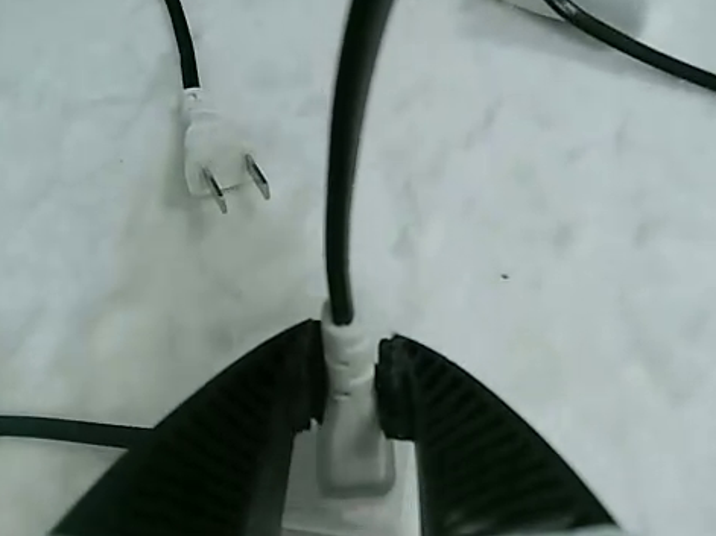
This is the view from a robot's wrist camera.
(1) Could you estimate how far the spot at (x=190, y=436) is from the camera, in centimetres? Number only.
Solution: 10.2
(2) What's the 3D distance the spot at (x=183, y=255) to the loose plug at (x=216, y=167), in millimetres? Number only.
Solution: 29
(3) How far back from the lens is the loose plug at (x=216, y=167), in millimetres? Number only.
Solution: 207
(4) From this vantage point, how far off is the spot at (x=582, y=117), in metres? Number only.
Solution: 0.204
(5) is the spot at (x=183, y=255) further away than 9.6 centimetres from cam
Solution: Yes.
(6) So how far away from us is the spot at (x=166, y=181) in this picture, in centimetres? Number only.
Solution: 22.5
